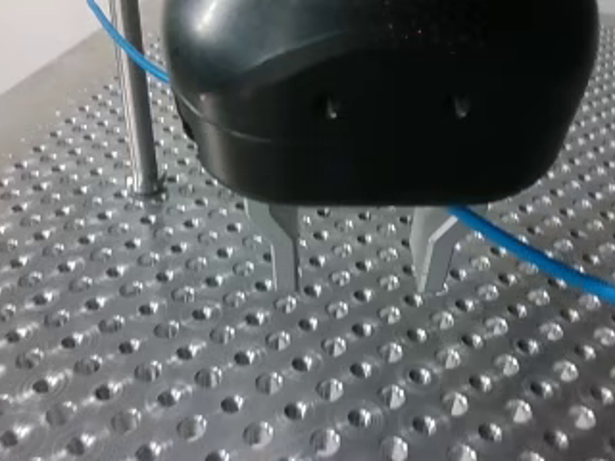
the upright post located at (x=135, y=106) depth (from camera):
26.8 cm
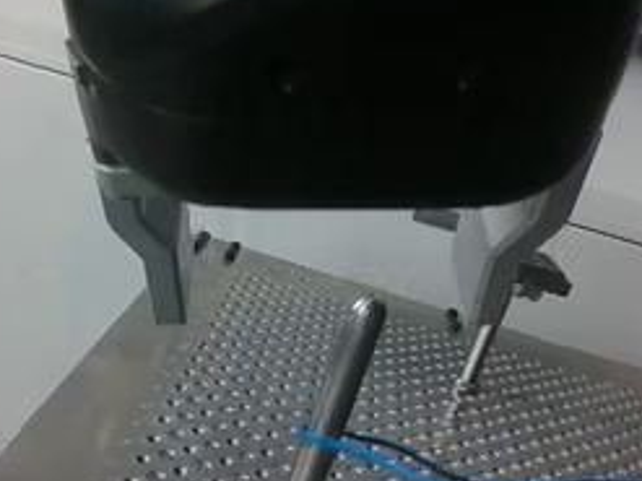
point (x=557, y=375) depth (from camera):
67.0 cm
